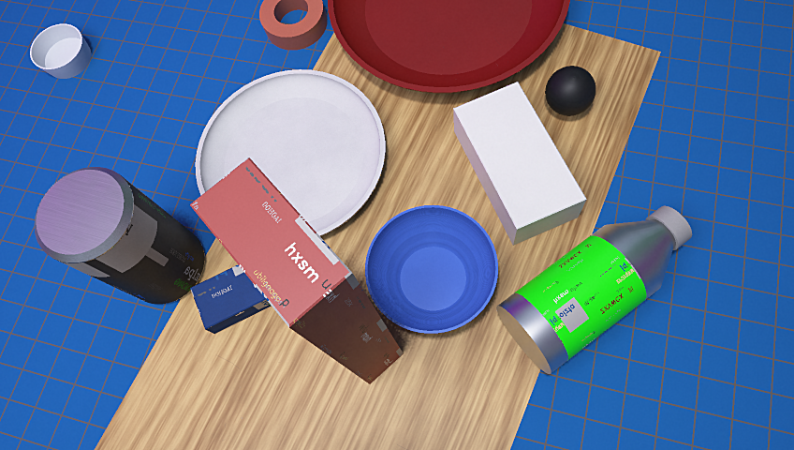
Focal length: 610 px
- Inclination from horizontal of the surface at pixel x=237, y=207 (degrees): 0
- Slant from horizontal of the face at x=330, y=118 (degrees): 0
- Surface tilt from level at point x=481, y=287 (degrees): 53
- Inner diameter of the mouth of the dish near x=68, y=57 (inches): 2
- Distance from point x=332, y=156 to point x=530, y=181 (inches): 7
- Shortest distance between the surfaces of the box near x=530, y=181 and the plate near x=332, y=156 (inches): 2
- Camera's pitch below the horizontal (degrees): 69
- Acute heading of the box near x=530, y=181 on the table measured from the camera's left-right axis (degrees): 68
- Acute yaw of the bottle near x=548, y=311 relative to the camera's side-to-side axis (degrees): 36
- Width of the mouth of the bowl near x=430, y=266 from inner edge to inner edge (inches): 4
